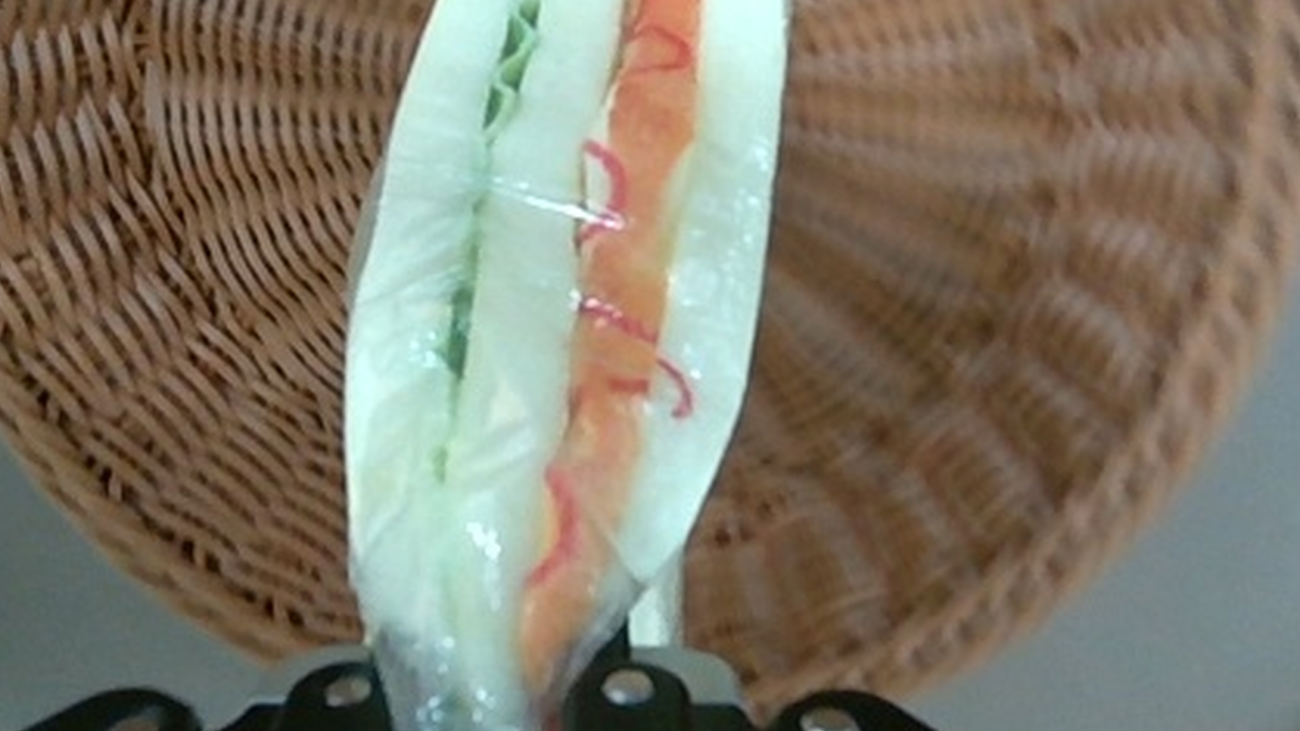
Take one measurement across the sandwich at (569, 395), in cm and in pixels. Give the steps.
True size ~ 4.6 cm
Edge pixels: (346, 364), (734, 419)
Size in pixels = sqrt((734 - 346)**2 + (419 - 364)**2) = 392 px
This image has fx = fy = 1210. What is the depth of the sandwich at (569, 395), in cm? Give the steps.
Distance from the camera = focal length * true size / size in pixels = 1210 * 4.6 / 392 = 14.2 cm
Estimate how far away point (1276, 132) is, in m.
0.221
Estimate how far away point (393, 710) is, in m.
0.116
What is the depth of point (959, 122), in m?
0.269
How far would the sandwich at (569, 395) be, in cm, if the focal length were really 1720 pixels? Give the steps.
Distance from the camera = focal length * true size / size in pixels = 1720 * 4.6 / 392 = 20.2 cm
